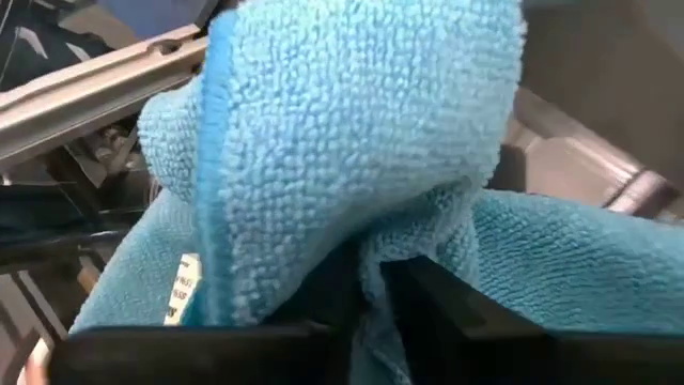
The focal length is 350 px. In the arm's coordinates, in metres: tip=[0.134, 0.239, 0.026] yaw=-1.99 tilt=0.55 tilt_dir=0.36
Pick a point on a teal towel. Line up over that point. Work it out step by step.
Teal towel: at (368, 272)
Spot straight below the gripper: (378, 252)
Offset right in the image ~ 0.007 m (measured in the arm's xy plane; from this camera angle, the point appears left of the landing spot)
Offset up in the image ~ 0.000 m
Image right, in the arm's axes = (cos(yaw), sin(yaw)) = (cos(-1.99), sin(-1.99)) = (-0.407, -0.913)
Image up, in the arm's axes = (-sin(yaw), cos(yaw)) = (0.913, -0.407)
Move = offset right * image right + offset up * image up = 0.007 * (-0.407, -0.913) + 0.000 * (0.913, -0.407) = (-0.003, -0.006) m
Target = tip + move = (0.134, 0.239) + (-0.003, -0.006) = (0.131, 0.233) m
Length of the move = sqrt((-0.003)**2 + (-0.006)**2) = 0.007 m
Lined up before moving (within 0.02 m)? 0.007 < 0.02, so yes
